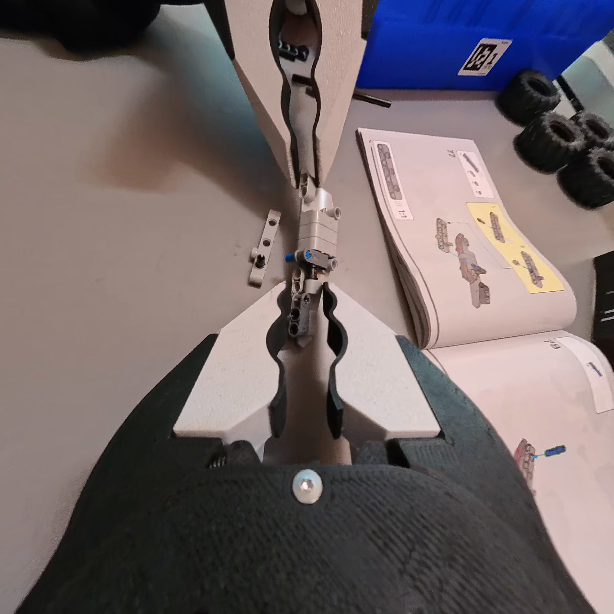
Guess how far point <303, 164> is from the lens.

19.5 cm.

i need the depth for point <318, 294>

14.7 cm.

How much depth separates point <579, 509> from point <542, 43>?

10.1 cm.

Which lies at the greater depth: point <302, 20> or point <248, 384>?

Point <302, 20>.

For this image, determine the depth of point <398, 455>.

6.1 cm.

Taking depth into account, what's the distance between point <303, 164> and point <542, 43>?

28.9 cm.

